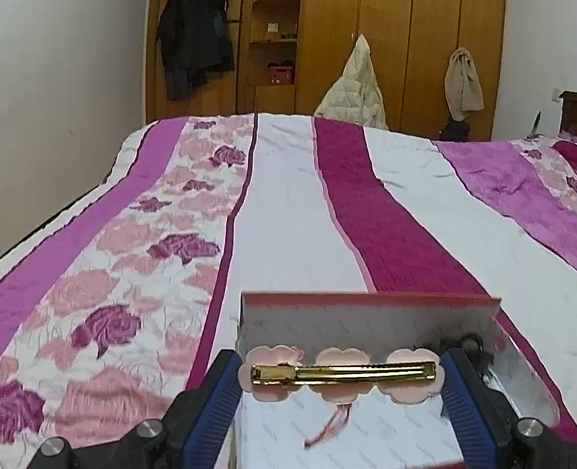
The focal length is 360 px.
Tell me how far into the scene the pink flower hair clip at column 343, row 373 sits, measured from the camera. 10.8 centimeters
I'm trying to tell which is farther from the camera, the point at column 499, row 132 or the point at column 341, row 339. The point at column 499, row 132
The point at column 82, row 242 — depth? 59.6 centimeters
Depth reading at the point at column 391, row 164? 110.9 centimeters
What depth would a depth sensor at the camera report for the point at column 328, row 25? 223.6 centimeters
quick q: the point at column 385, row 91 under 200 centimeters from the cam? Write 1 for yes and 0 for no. 0
